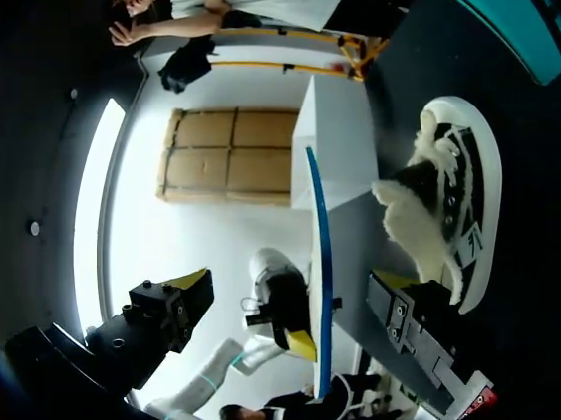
Pixel <245, 273> farther than the sneaker located at <451, 203> by? Report lengths in metres. No need to be exact.
approximately 1.4 m

Depth comparison between pixel <330, 62> and pixel <305, 205>: which is farther?
pixel <330, 62>

At what distance from the camera does pixel <251, 144> appear? Report lengths in metres. No need to be exact.
approximately 1.5 m

Calculate the distance from pixel <305, 205> to the sneaker located at <451, 203>. Report lengths in metres. No need to be exact.
approximately 0.6 m

Does pixel <111, 234> lie beyond 3.1 m of the camera? True or false?
false

Quick one: depth of pixel <245, 149>? Report lengths in metres. No need to be exact.
approximately 1.5 m

How far off is pixel <167, 236> from whoever took this picture? Report lengths in metres. No need to be exact.
approximately 1.5 m

